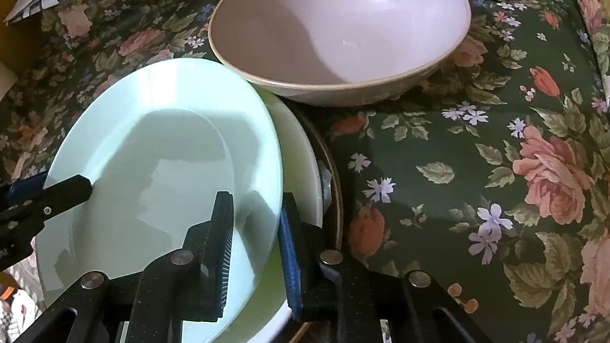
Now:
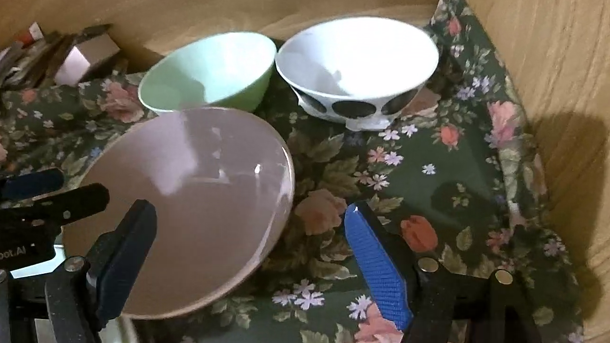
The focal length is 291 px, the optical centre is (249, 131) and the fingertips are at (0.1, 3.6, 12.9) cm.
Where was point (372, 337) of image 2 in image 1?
[533, 156]
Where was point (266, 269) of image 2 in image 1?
[427, 91]
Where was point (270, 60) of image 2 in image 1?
out of view
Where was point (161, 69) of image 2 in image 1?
out of view
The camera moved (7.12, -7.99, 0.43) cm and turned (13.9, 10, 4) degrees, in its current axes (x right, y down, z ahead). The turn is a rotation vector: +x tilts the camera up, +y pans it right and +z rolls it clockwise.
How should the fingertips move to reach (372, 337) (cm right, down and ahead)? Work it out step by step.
Same point in image 1: (533, 156)
Lens distortion: too large to triangulate
Depth by eye ≈ 11.6 cm
Right of the camera ≈ 6.6 cm
Down from the camera ≈ 11.0 cm
From the fingertips = (right, down, depth) − fingertips = (6.6, 11.0, 11.6) − (0.1, 3.6, 12.9) = (6.5, 7.4, -1.3) cm
Between the fingers? no
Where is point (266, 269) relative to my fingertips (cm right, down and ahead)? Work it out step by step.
Same point in image 1: (427, 91)
Lens distortion: too large to triangulate
Depth by eye ≈ 17.0 cm
Right of the camera ≈ 1.1 cm
Down from the camera ≈ 8.8 cm
From the fingertips = (right, down, depth) − fingertips = (1.1, 8.8, 17.0) − (0.1, 3.6, 12.9) = (1.0, 5.2, 4.1) cm
Between the fingers? no
